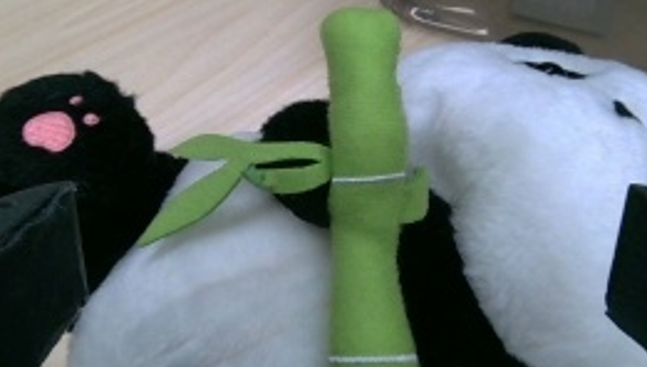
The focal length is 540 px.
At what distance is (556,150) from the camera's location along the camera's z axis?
13.2cm

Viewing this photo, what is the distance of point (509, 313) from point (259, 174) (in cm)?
7.0

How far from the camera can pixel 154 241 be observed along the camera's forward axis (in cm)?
13.7

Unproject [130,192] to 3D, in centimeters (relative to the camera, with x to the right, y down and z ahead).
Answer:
(-5.1, 0.2, 13.9)

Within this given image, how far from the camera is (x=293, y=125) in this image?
14.4cm

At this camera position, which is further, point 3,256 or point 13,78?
point 13,78

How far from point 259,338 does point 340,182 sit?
4.1 cm

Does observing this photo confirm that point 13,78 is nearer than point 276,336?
No

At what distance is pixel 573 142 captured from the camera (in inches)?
5.20

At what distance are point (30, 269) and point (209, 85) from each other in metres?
0.218

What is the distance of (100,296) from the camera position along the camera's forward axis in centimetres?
13.8

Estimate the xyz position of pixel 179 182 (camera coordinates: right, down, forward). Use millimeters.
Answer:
(-40, 0, 146)

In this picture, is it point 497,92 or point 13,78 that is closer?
point 497,92

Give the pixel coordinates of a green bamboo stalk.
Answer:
[368,249]

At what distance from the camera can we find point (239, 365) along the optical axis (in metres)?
0.124

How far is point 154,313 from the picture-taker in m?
0.130

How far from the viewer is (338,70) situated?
0.121 m
